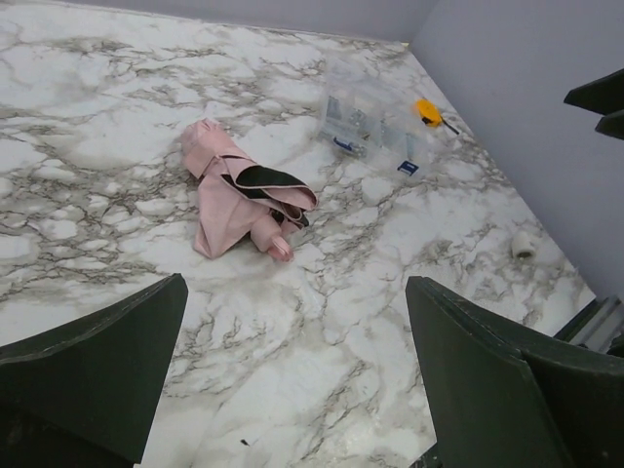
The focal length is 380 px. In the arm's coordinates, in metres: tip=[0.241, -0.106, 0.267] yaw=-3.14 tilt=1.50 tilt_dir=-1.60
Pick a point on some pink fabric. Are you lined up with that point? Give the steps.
Pink fabric: at (230, 214)
Where the gripper would land if it went straight down: (187, 408)
Gap right in the image ≈ 0.002 m
Gap up in the image ≈ 0.188 m
Image right, in the arm's axes = (cos(yaw), sin(yaw)) = (cos(-3.14), sin(-3.14)) = (-1.000, -0.002)
Image up, in the arm's axes = (-sin(yaw), cos(yaw)) = (0.002, -1.000)
Move = gap right × image right + gap up × image up = 0.002 × (-1.000, -0.002) + 0.188 × (0.002, -1.000) = (-0.002, -0.188) m
New position = tip + move = (0.241, -0.106) + (-0.002, -0.188) = (0.239, -0.294) m
Length of the move = √((-0.002)² + (-0.188)²) = 0.188 m
Lined up (within 0.02 m)? 0.188 ≥ 0.02, so no
